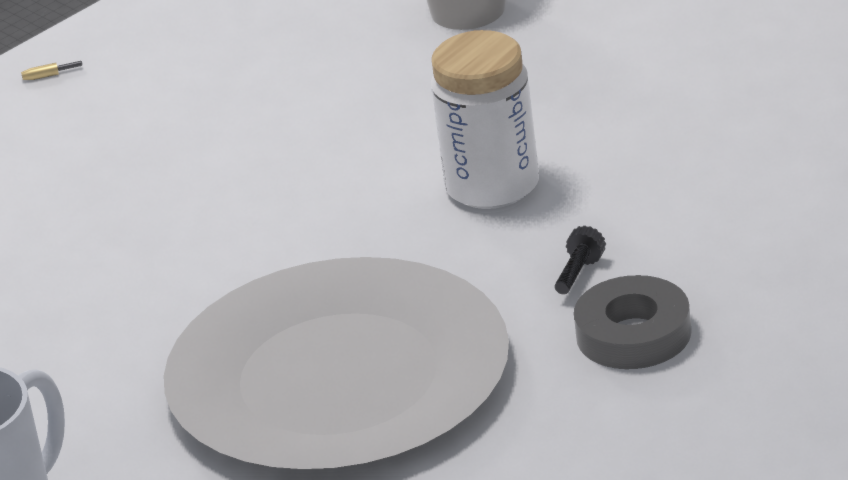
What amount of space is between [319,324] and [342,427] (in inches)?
4.24

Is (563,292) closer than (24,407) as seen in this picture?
No

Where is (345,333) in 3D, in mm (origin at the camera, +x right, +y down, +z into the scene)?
(-49, 58, 2035)

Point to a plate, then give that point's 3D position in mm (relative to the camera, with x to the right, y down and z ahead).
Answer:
(336,363), at (-54, 76, 2010)

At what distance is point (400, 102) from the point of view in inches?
88.77

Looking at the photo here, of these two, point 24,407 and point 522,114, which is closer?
point 24,407

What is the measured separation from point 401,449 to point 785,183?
35.9cm

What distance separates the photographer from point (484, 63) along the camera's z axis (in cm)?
208.5

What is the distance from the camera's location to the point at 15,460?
6.046 feet

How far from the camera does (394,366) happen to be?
2.00 m

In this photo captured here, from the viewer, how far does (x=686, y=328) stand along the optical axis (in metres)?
1.99

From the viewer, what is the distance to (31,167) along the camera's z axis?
2.24 metres

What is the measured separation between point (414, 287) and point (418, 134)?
0.19m

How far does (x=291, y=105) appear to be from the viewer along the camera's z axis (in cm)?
226.8

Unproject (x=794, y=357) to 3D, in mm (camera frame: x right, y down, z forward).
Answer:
(223, 71, 1969)

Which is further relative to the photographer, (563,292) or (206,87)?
(206,87)

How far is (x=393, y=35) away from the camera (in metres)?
2.33
